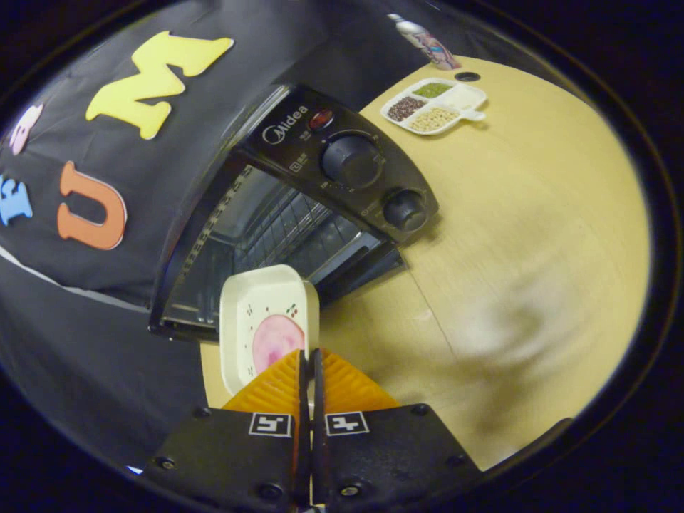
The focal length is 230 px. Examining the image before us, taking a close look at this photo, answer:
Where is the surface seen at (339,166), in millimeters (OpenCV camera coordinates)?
(0, -59, 125)

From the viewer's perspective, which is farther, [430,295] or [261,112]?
[430,295]

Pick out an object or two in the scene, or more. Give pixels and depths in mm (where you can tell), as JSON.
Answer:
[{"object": "oven", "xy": [350, 162], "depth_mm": 123}, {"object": "white tray", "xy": [262, 306], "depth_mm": 188}, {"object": "bottle", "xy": [422, 36]}]

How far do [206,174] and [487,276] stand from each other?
23.9cm

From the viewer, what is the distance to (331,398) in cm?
8.4

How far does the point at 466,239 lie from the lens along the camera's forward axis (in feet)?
0.675

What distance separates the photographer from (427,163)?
0.262 metres

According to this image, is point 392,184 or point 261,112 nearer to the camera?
point 261,112

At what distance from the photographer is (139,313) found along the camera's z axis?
0.582 metres

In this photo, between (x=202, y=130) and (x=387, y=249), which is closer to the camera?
(x=387, y=249)

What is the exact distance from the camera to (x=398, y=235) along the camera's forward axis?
215 mm

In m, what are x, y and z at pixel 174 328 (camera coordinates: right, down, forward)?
(-0.227, 0.113, 0.240)

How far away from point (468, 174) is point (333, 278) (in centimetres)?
20.8

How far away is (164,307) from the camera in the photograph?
0.644 feet

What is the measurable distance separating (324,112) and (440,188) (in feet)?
0.610

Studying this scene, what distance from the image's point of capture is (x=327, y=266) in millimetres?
254

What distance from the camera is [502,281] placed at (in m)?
0.168

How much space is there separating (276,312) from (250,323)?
0.134ft
